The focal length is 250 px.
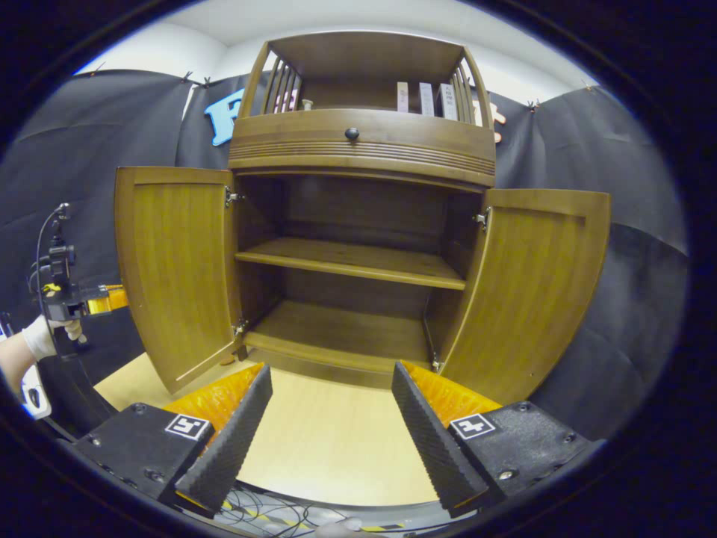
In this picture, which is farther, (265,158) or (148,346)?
(265,158)

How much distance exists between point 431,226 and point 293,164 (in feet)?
1.791

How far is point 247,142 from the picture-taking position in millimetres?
403

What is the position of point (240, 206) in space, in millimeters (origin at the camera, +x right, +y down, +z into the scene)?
(-276, -171, 500)

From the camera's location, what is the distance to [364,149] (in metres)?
0.396

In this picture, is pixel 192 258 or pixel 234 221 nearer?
pixel 192 258

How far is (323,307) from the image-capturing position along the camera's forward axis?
2.878ft

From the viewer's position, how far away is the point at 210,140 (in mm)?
856

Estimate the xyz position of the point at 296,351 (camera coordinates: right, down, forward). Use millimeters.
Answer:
(-161, 249, 584)

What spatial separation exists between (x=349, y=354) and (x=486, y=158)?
627 millimetres

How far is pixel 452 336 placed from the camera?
0.512 metres

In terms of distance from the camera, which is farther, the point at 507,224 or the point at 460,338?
the point at 460,338

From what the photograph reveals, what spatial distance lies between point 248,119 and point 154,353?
1.901ft

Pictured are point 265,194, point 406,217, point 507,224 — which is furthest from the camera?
point 406,217

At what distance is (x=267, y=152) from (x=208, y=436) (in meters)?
0.507

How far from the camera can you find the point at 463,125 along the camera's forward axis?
0.364m

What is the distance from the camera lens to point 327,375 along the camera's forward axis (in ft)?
2.040

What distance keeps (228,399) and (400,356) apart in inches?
24.20

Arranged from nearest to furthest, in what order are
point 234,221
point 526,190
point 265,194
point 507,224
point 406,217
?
point 526,190 → point 507,224 → point 234,221 → point 265,194 → point 406,217

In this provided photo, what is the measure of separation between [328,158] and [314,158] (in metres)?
0.026

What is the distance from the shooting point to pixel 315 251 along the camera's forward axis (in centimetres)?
62.5

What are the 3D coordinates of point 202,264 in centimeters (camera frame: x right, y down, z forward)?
(-31.3, -1.1, 41.1)

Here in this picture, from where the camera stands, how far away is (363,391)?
57.6cm
